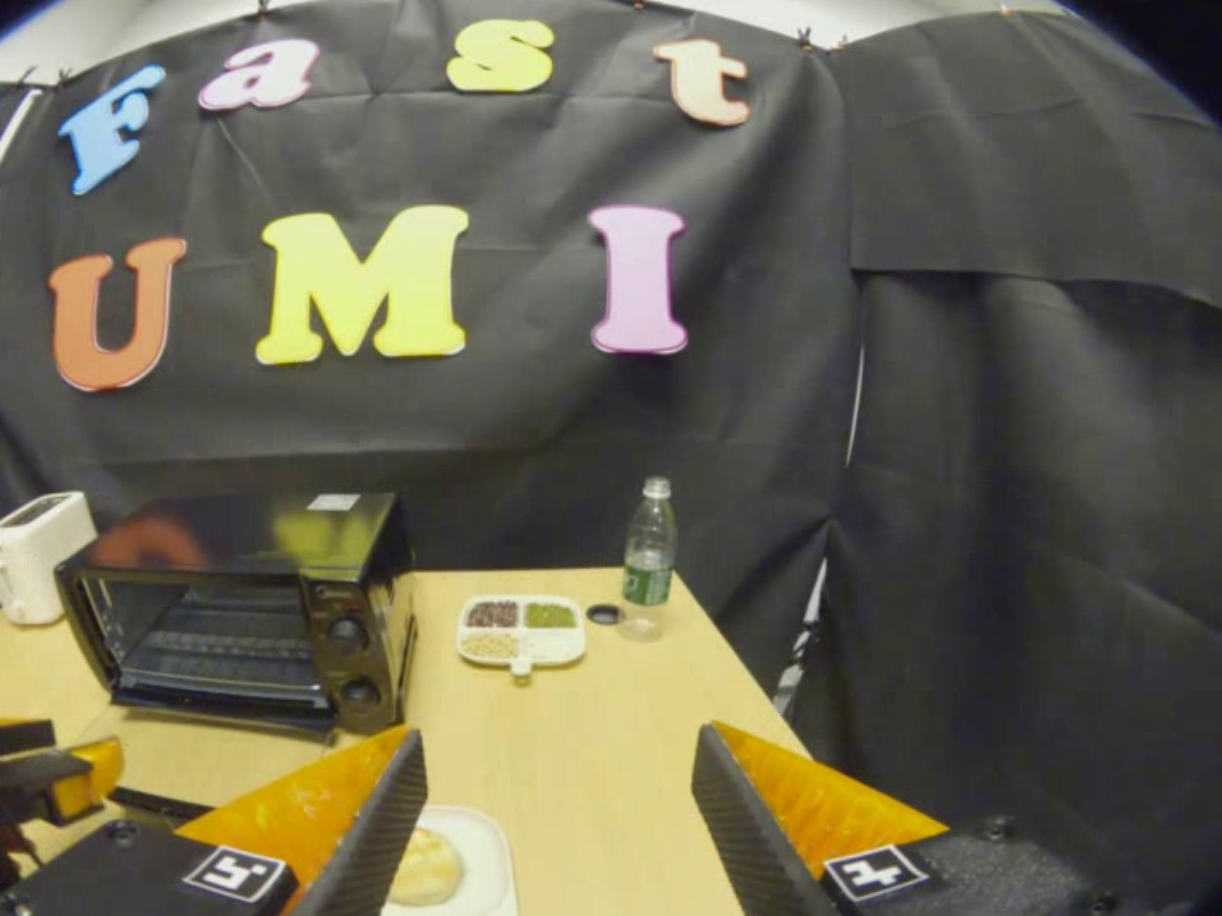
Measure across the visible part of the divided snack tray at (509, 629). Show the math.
Actual size ≈ 15.1 cm
Opposite edges: (456, 634), (583, 634)
Size in pixels = 583 - 456 = 127 px
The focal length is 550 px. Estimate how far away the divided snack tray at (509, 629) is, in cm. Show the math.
Distance from the camera = focal length × actual size / size in pixels = 550 × 15.1 / 127 = 65.4 cm
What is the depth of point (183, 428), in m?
0.79
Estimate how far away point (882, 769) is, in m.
0.82
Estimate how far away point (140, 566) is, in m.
0.40
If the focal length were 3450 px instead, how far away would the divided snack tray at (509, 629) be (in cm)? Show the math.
Distance from the camera = focal length × actual size / size in pixels = 3450 × 15.1 / 127 = 410.2 cm
